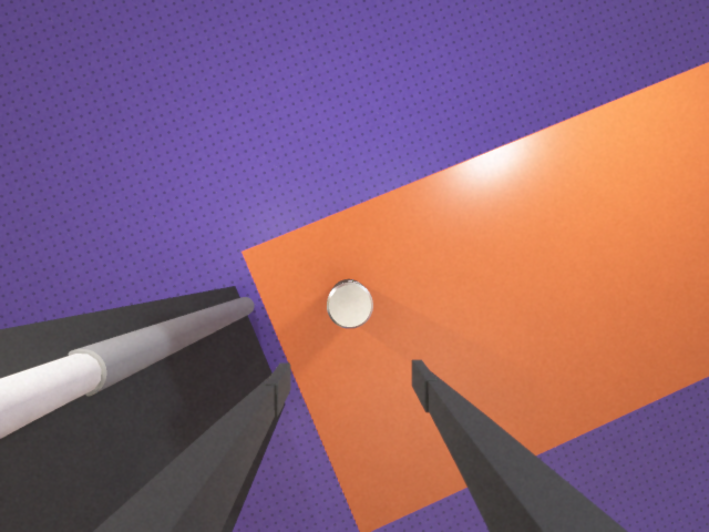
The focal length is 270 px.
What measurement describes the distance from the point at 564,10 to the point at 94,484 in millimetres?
2450

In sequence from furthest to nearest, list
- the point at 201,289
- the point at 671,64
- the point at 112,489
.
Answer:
the point at 671,64 > the point at 201,289 > the point at 112,489

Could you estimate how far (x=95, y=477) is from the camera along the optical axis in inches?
17.72

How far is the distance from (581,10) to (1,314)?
10.617ft

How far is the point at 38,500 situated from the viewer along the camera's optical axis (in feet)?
1.230

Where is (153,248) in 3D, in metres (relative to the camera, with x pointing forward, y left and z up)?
(1.283, 0.971, 0.083)

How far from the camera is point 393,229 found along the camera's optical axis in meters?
0.530

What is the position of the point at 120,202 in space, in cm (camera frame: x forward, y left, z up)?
(127.6, 112.6, 30.6)

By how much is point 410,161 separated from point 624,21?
1.352m

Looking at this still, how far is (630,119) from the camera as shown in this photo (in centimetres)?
55.1

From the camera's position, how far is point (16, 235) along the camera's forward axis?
1255 mm

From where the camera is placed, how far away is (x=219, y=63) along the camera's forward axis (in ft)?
4.251

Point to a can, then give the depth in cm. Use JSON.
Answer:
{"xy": [349, 304], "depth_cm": 41.6}

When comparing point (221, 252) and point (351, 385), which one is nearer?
point (351, 385)

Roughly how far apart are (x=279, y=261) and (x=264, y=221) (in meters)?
0.866

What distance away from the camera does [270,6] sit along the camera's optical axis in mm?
1306

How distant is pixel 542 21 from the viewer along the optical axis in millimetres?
1366
